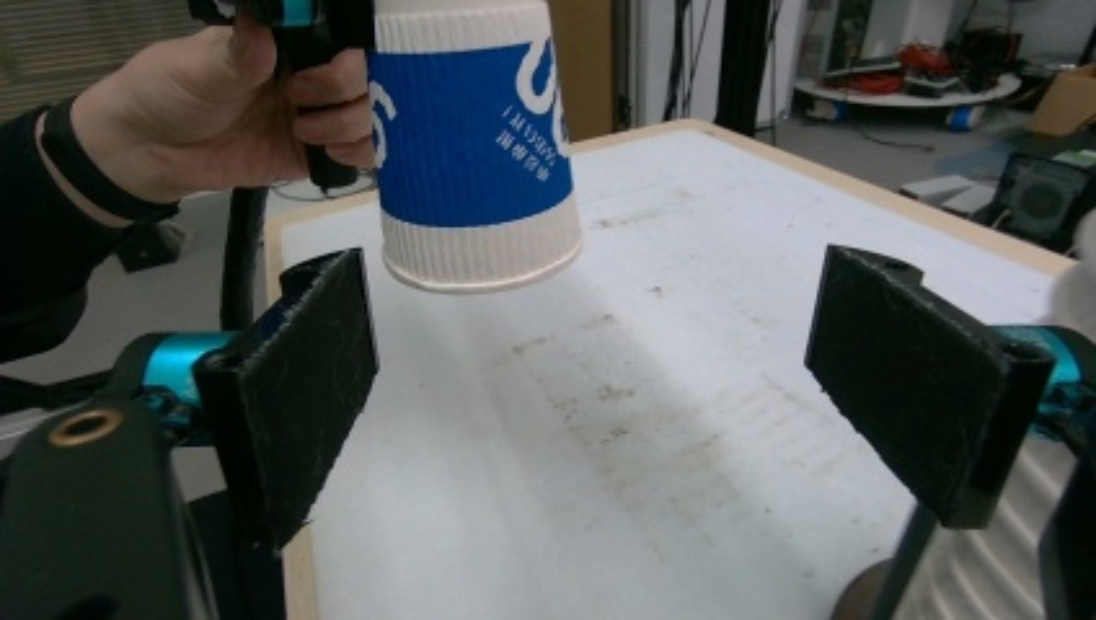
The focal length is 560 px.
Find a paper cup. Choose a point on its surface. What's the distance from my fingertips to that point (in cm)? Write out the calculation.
Where the fingertips would meet: pixel (592, 342), depth ≈ 11.2 cm
Paper cup: pixel (482, 228), depth ≈ 17.9 cm
Forward = object depth - fingertip depth = 17.9 - 11.2 = 6.7 cm
Right of the fingertips ≈ -3.0 cm
Down from the fingertips ≈ -3.2 cm
Straight-line distance = √(forward² + right² + down²) = √(6.7² + (-3.0)² + (-3.2)²) = 8.0 cm
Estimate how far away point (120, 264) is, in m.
2.064
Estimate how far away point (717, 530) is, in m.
0.253
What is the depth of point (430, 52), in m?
0.160
